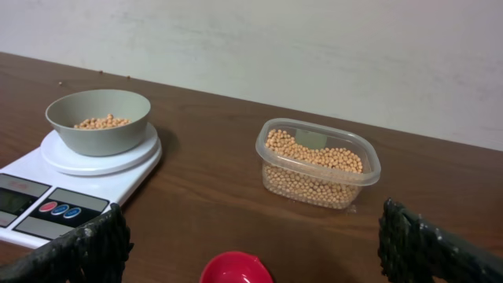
**Question:** How does the arm need to move the fingertips, in the gripper frame, to reach the scoop near column 234, row 267 in metres?
**Answer:** To touch the scoop near column 234, row 267, the robot must shift its gripper 0.014 m left, 0.129 m down and 0.089 m forward.

**Question:** Would the white scale near column 61, row 185 remain out ahead of the end effector after it moves 0.09 m forward?
**Answer:** yes

**Question:** Is the bowl near column 88, row 104 on the left or right of the gripper as seen in the photo?
**Answer:** Aligning the TCP with the bowl near column 88, row 104 requires a shift to the left.

**Question:** Along the tool's pointing axis, how far past the tip is the bowl near column 88, row 104 in metres?
**Answer:** Along the gripper's pointing direction, the bowl near column 88, row 104 lies ahead of the fingertips by 0.273 m.

**Question:** Left/right offset of the white scale near column 61, row 185 with respect to the end effector in metres?
**Answer:** The lateral shift required before the jaws line up with the white scale near column 61, row 185 is 0.214 m left.

